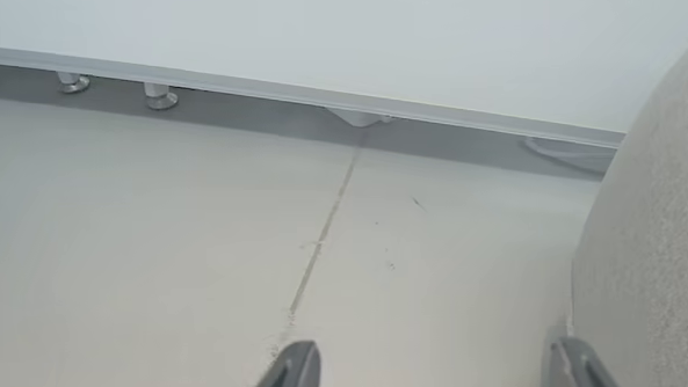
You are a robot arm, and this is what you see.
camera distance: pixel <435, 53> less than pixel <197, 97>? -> yes
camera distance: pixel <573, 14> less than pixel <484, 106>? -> yes
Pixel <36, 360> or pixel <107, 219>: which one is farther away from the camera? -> pixel <107, 219>
